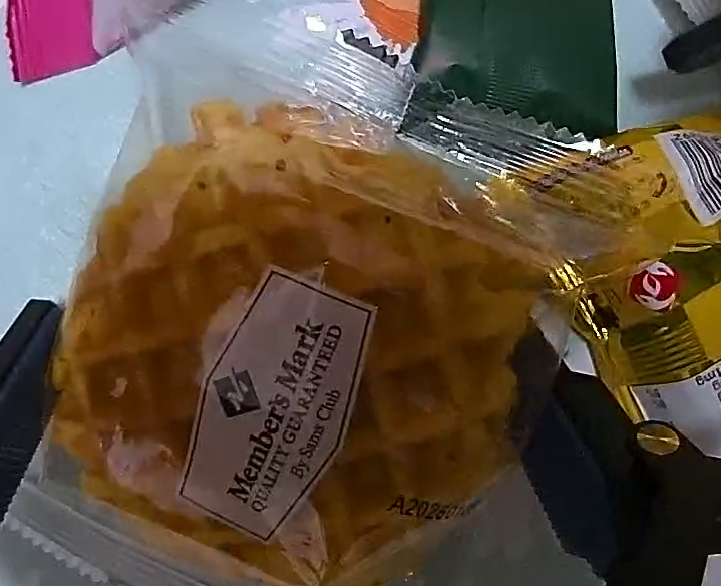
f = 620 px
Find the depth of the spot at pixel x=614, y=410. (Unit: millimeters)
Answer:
90
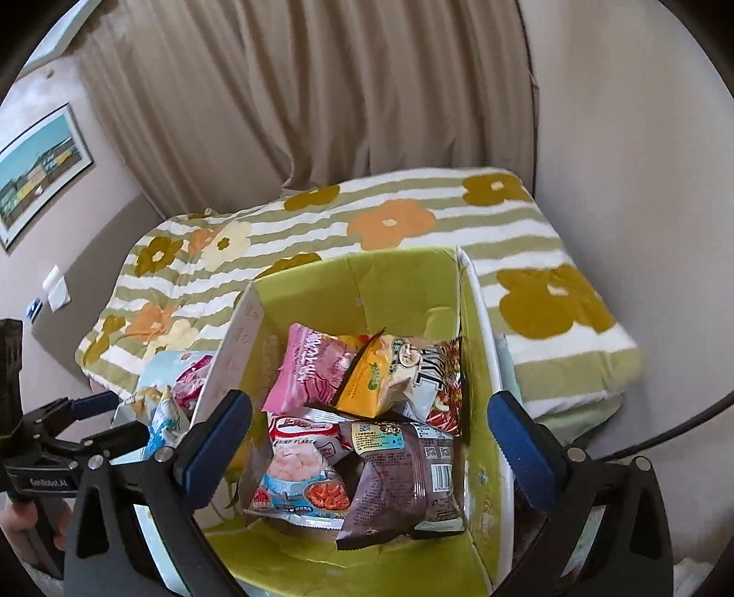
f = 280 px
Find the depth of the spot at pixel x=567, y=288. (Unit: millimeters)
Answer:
482
